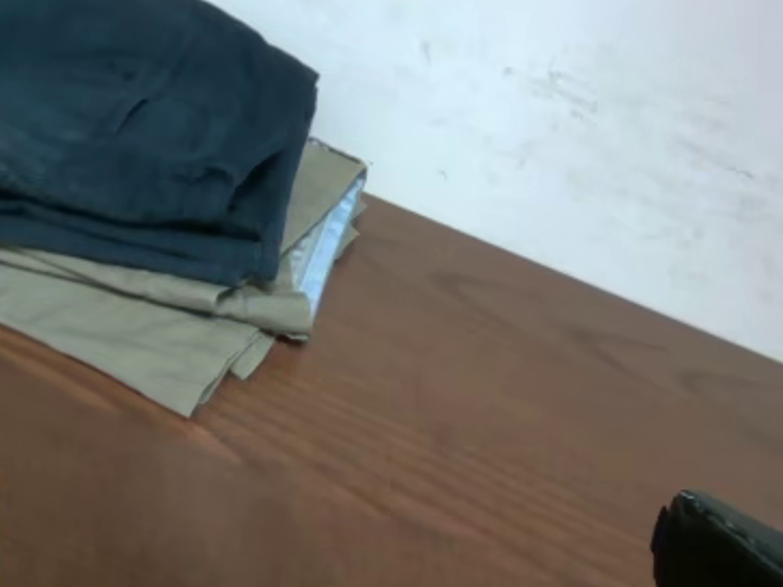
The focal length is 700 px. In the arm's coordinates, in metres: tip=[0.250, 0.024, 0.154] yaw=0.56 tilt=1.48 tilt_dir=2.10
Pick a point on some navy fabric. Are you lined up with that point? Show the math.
Navy fabric: pixel (70, 117)
Going straight down, the gripper lands: below the picture
Error right in the picture ≈ -0.122 m
Error up in the picture ≈ 0.336 m
Picture right, in the arm's axes = (cos(yaw), sin(yaw)) = (cos(0.56), sin(0.56)) = (0.847, 0.531)
Picture up, in the arm's axes = (-sin(yaw), cos(yaw)) = (-0.531, 0.847)
Move = error right × picture right + error up × picture up = -0.122 × (0.847, 0.531) + 0.336 × (-0.531, 0.847) = (-0.282, 0.220) m
Goal = tip + move = (0.250, 0.024) + (-0.282, 0.220) = (-0.032, 0.244) m
Length of the move = √((-0.282)² + 0.220²) = 0.358 m
Lined up (within 0.02 m)? 0.358 ≥ 0.02, so no
